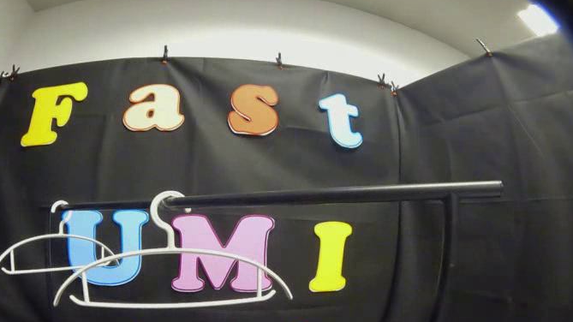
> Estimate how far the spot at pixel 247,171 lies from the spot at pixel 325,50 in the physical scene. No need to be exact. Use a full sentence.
The real-world distance between the spot at pixel 325,50 and the spot at pixel 247,171 is approximately 101 cm.
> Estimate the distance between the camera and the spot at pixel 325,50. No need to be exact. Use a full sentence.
The estimated depth of the spot at pixel 325,50 from the camera is 149 cm.
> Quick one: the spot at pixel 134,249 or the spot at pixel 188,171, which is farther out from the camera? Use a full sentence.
Of the spot at pixel 188,171 and the spot at pixel 134,249, the camera is farther from the spot at pixel 188,171.
